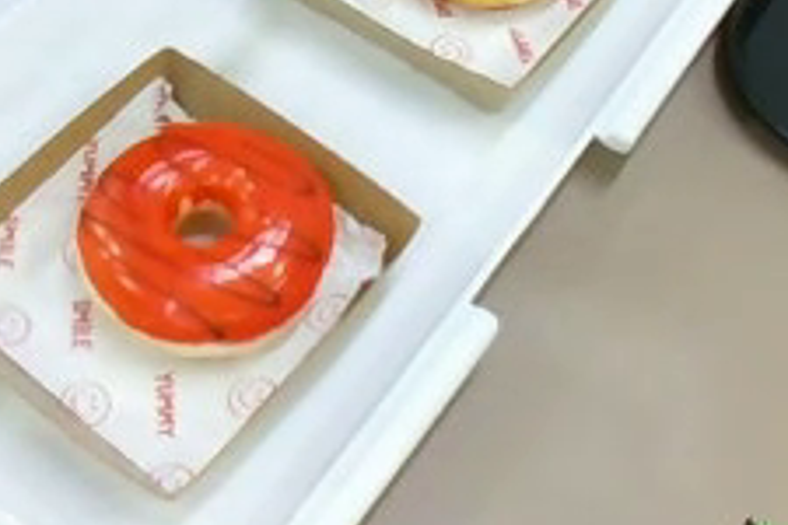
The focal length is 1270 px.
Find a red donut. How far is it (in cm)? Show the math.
Position in the image: (208, 229)
Edges: (98, 183), (314, 291)
Span in pixels = √((314 - 98)² + (291 - 183)²) = 241 px
True span ≈ 8.9 cm
Distance from the camera = focal length × true span / span in pixels = 1270 × 8.9 / 241 = 46.9 cm
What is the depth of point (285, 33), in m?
0.544
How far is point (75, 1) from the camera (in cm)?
54.7
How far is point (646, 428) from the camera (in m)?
0.471
